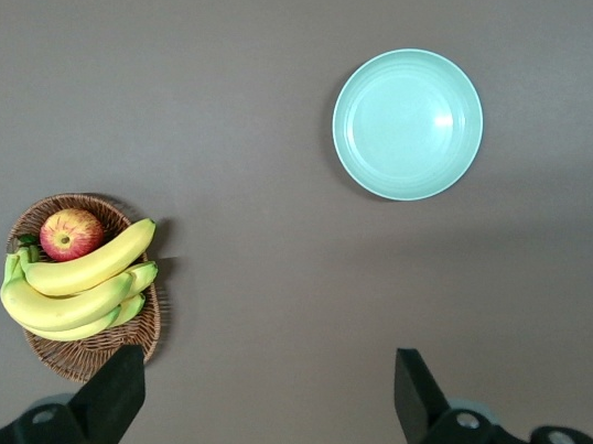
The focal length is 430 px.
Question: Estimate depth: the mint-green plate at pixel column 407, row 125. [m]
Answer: 0.58 m

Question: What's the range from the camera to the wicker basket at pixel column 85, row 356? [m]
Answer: 0.63 m

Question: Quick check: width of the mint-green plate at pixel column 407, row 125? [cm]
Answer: 20 cm

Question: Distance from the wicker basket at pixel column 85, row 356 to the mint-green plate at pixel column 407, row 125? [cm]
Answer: 57 cm

